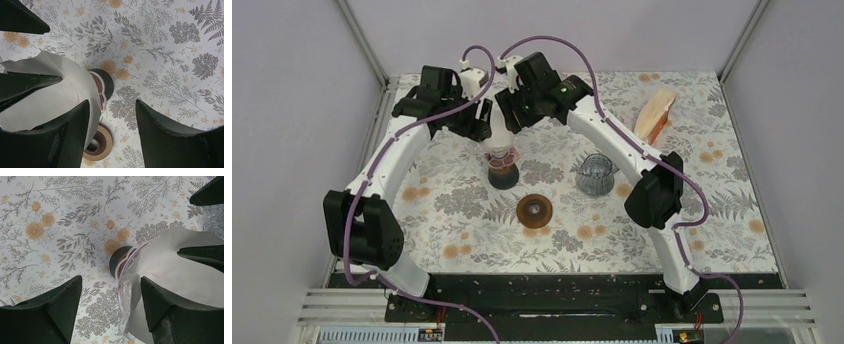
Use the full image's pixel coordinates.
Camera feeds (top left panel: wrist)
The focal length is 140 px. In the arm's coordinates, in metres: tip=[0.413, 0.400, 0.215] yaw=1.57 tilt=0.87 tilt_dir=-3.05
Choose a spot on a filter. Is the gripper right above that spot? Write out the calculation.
Filter: pixel (45, 101)
Where the gripper would land: (121, 92)
Gap right in the image ≈ -0.082 m
Gap up in the image ≈ 0.000 m
Image right, in the arm's axes = (cos(yaw), sin(yaw)) = (cos(1.57), sin(1.57)) = (0.001, 1.000)
Image up, in the arm's axes = (-sin(yaw), cos(yaw)) = (-1.000, 0.001)
Move = gap right × image right + gap up × image up = -0.082 × (0.001, 1.000) + 0.000 × (-1.000, 0.001) = (0.000, -0.082) m
New position = tip + move = (0.413, 0.400) + (0.000, -0.082) = (0.413, 0.318) m
Distance to move = √(0.000² + (-0.082)²) = 0.082 m
Lined up (within 0.02 m)? 0.082 ≥ 0.02, so no
